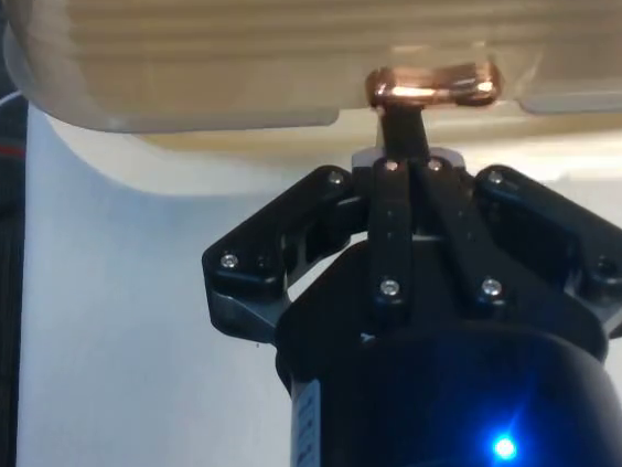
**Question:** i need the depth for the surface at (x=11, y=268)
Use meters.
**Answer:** 1.355m

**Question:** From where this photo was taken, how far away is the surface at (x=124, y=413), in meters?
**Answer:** 0.514m

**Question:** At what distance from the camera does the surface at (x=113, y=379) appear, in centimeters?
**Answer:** 50.9cm

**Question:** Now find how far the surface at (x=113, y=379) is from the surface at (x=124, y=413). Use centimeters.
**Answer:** 2.9cm

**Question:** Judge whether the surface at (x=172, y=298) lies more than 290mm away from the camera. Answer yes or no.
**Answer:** yes

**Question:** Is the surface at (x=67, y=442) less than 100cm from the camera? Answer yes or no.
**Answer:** yes

